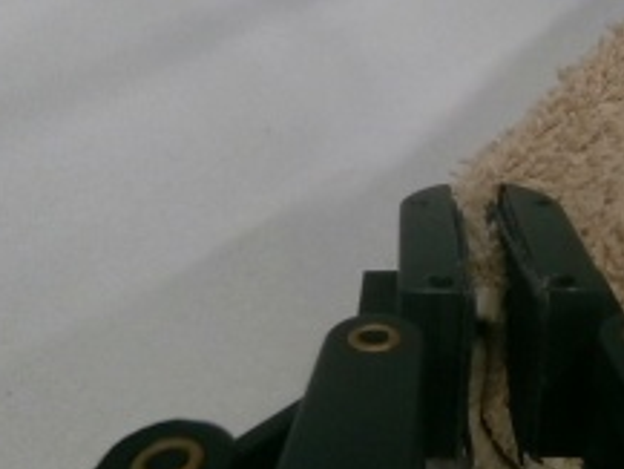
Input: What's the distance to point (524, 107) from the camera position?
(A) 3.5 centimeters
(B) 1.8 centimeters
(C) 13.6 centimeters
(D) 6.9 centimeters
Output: (C) 13.6 centimeters
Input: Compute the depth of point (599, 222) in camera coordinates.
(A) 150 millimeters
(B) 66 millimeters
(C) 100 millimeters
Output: (C) 100 millimeters
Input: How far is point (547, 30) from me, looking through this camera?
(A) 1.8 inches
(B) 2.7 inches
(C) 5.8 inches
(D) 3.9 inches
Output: (C) 5.8 inches
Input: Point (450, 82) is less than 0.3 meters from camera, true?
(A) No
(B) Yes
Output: (B) Yes
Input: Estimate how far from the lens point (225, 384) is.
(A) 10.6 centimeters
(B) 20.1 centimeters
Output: (A) 10.6 centimeters
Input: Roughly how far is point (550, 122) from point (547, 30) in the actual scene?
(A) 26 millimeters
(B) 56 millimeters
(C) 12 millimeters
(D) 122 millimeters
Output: (B) 56 millimeters
